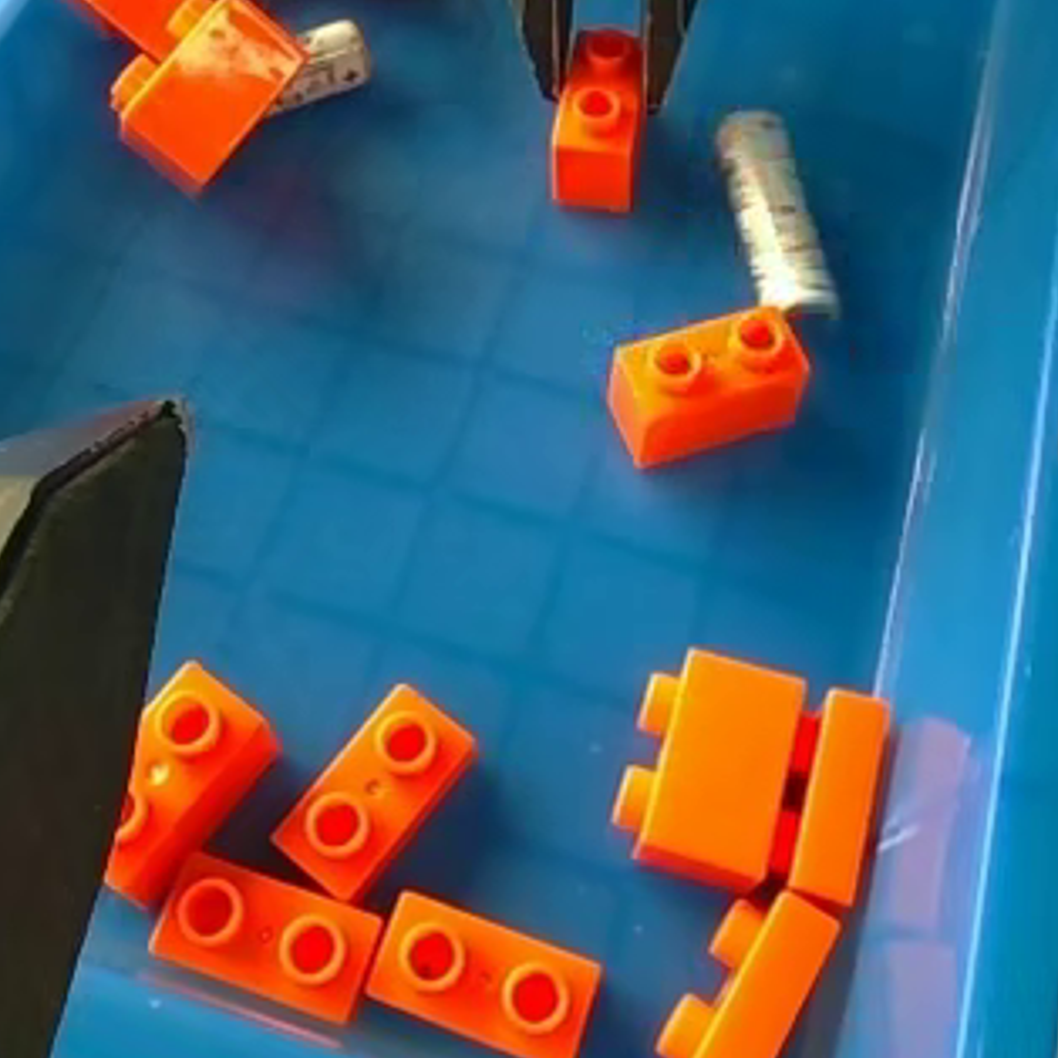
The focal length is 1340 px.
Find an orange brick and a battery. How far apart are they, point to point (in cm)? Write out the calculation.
Orange brick: pixel (453, 972), depth: about 17.2 cm
Battery: pixel (783, 254), depth: about 23.6 cm
Difference in the image plane: about 11.4 cm
Depth difference = 23.6 - 17.2 = 6.4 cm
Total distance = sqrt(difference in the image plane^2 + depth difference^2) = sqrt(11.4^2 + 6.4^2) = 13.1 cm
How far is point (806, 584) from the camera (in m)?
0.215
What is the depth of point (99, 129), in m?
0.258
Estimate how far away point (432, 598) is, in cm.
21.3
